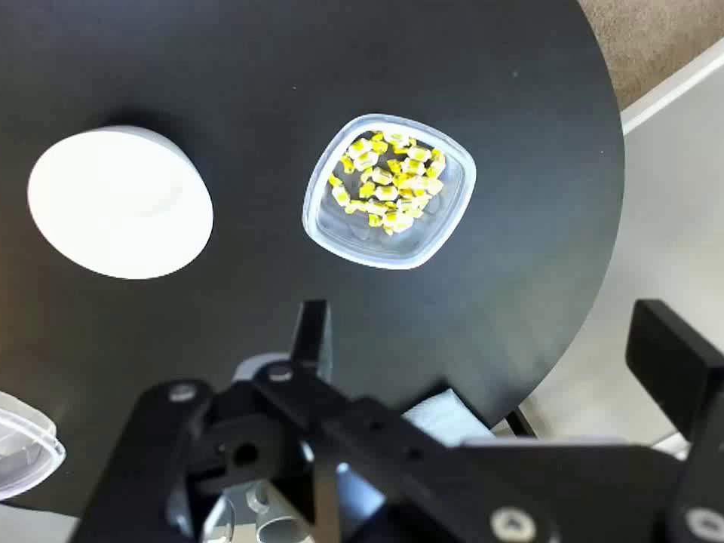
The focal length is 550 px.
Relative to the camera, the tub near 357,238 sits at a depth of 26.2 inches.
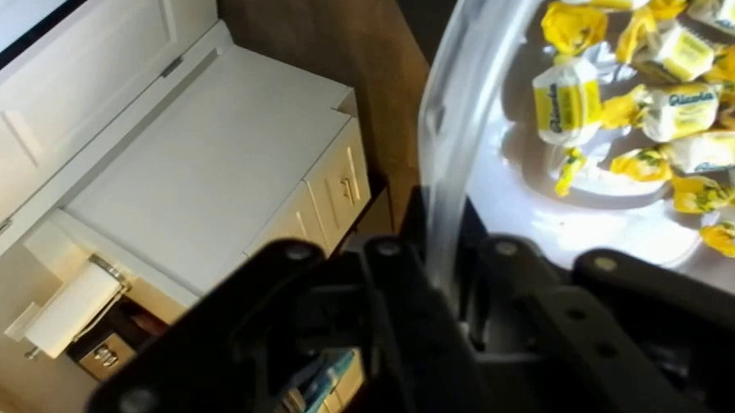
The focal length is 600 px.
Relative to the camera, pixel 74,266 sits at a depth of 65.3 inches.
